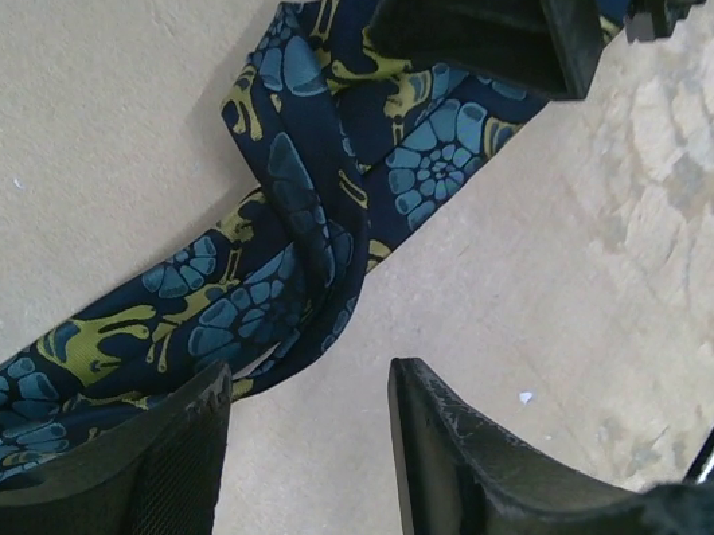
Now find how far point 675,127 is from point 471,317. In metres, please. 0.131
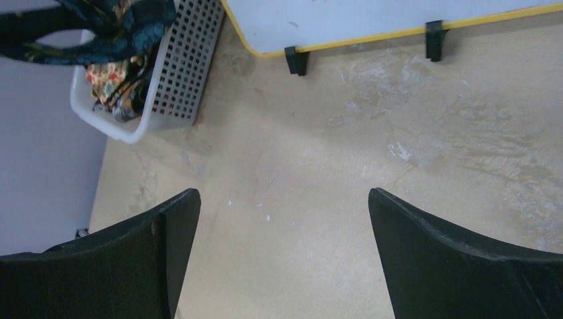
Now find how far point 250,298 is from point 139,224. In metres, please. 0.328
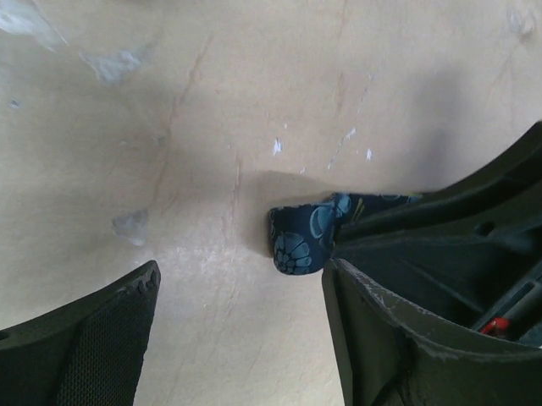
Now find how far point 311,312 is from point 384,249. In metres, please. 0.076
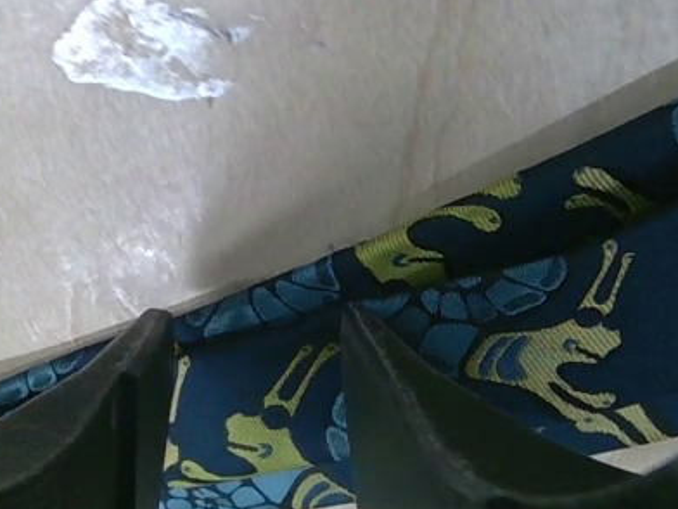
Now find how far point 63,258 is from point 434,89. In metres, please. 0.086
